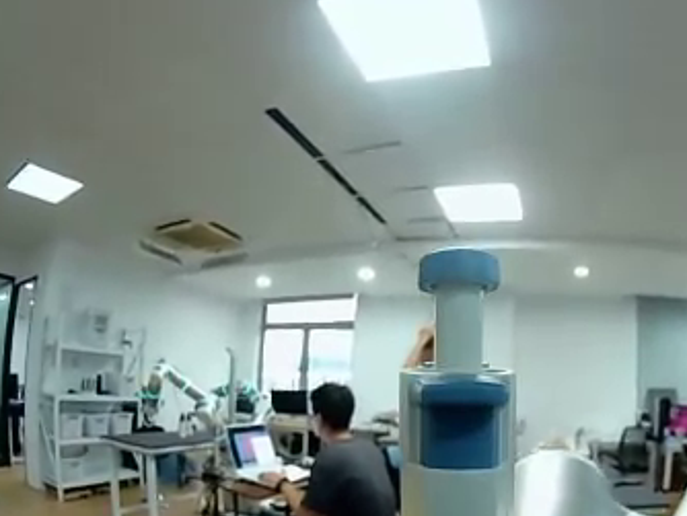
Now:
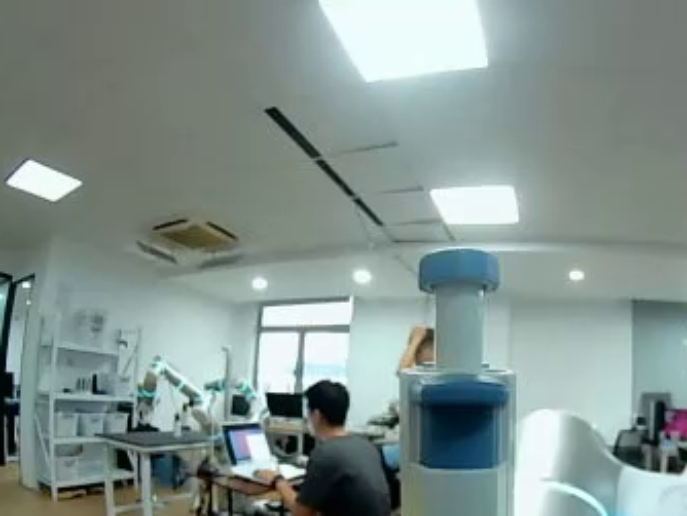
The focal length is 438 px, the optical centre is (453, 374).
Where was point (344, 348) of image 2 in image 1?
[348, 345]
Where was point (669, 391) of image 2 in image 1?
[674, 387]
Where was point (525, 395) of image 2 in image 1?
[527, 396]
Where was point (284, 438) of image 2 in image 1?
[290, 436]
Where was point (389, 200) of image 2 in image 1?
[393, 198]
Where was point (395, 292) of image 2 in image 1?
[400, 290]
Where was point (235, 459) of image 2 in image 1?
[240, 461]
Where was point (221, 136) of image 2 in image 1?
[222, 138]
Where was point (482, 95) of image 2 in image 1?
[484, 94]
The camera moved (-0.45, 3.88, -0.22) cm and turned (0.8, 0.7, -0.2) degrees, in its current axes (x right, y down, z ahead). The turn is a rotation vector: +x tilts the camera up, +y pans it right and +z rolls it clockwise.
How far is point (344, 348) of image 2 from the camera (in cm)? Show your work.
Same point in image 1: (348, 345)
Lens distortion: small
Without the rotation = (348, 345) rotated by (-0.8, -0.7, 0.2) degrees = (343, 351)
Parallax in y = 351 − 348 = 3 px, too small to triangulate
Depth by eye ≈ 571.7 cm
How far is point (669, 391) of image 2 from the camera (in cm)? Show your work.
Same point in image 1: (674, 387)
Lens distortion: too large to triangulate
Depth by eye ≈ 510.9 cm
